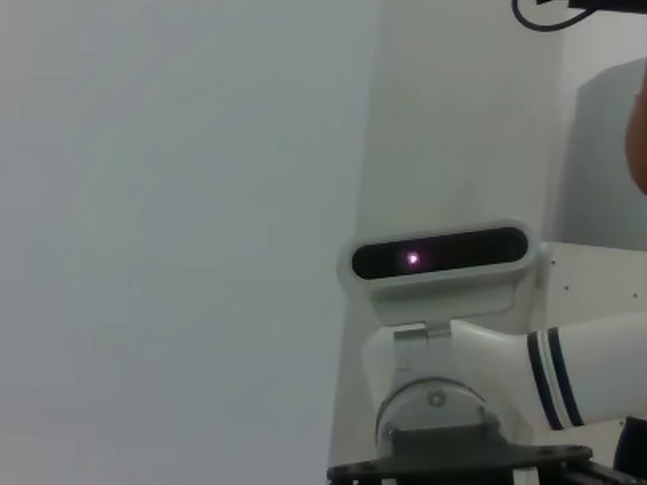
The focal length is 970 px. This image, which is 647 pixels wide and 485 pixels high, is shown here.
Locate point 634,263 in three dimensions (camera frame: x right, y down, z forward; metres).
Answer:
(0.574, 0.038, 1.865)

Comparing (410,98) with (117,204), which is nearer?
(117,204)

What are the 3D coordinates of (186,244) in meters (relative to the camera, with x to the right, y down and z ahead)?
(-0.125, 0.002, 0.886)

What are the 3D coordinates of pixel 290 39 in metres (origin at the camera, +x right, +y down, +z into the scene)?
(-0.031, -0.191, 0.912)

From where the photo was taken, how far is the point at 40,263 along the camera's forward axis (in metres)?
0.873

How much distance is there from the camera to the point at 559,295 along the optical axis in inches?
72.91

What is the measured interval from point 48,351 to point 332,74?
1.196 ft

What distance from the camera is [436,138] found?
1.872 m

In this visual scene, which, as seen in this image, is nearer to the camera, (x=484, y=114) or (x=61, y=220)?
(x=61, y=220)

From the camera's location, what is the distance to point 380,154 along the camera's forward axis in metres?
1.857

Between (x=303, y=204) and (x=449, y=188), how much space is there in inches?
39.45

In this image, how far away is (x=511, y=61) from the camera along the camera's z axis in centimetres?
190.4

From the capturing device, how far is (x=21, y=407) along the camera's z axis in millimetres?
863

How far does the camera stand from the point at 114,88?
35.10 inches

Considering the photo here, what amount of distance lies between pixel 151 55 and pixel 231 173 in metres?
0.134

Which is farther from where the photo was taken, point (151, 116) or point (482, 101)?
point (482, 101)

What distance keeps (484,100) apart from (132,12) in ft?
3.628

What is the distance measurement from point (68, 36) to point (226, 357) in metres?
0.332

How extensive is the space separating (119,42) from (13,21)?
9.8 cm

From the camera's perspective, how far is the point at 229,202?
2.927 ft

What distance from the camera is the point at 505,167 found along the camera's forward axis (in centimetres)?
188.5
